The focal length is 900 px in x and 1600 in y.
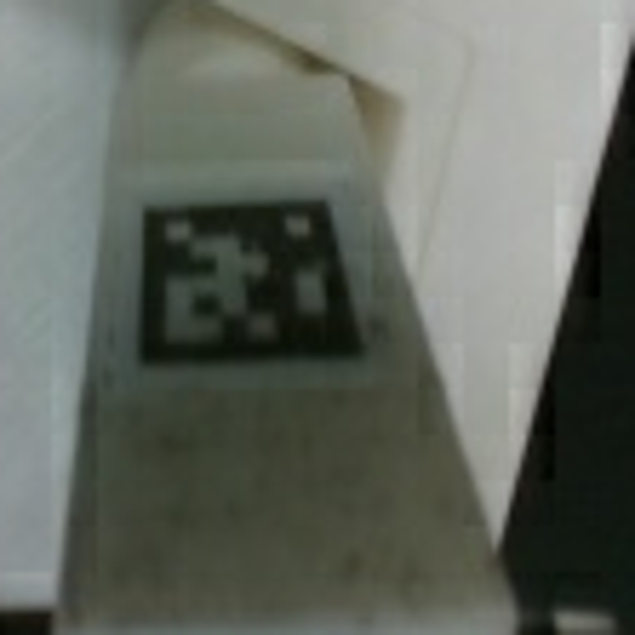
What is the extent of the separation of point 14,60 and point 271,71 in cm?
4.6

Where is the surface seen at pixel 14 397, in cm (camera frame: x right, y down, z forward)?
(-5.1, 0.8, 14.9)

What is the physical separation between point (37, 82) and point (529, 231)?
0.243 ft

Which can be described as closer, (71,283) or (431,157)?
(431,157)

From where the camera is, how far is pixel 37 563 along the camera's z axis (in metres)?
0.157

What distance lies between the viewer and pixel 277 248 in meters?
0.080

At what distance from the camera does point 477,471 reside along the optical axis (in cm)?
13.5

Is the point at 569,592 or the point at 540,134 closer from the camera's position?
the point at 540,134

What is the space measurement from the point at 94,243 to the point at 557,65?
72 millimetres

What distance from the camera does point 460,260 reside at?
0.127m

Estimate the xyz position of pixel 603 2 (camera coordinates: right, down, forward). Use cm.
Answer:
(3.7, -2.3, 12.2)

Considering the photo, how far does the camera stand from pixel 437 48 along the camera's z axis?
0.119 m

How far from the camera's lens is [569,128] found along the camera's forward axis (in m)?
0.125

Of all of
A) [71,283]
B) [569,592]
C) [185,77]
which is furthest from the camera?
[569,592]

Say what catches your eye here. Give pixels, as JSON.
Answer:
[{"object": "leg", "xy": [271, 368]}]

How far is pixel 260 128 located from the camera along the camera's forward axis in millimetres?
93

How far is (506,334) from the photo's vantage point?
130mm
